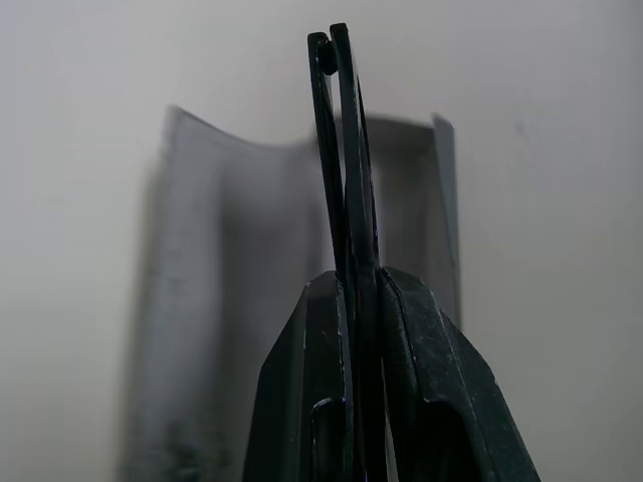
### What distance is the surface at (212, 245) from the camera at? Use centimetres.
17.8

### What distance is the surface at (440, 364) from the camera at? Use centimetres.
6.4

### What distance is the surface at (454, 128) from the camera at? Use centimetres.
18.4

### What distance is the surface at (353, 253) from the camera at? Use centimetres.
8.9

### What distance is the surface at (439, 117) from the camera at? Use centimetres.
18.4

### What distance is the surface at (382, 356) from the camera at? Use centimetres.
7.5

